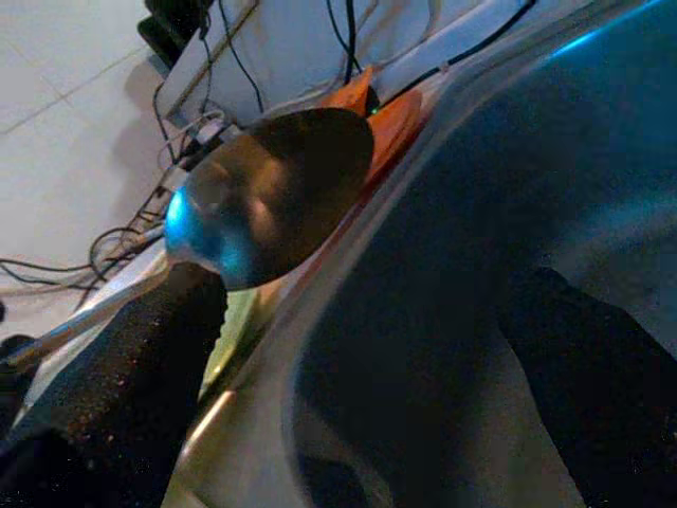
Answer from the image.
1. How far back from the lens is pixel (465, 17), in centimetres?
That's 41.6 centimetres.
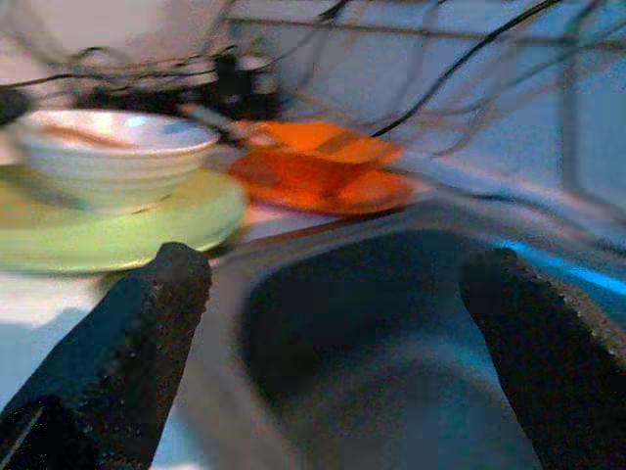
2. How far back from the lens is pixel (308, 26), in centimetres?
That's 68.9 centimetres.
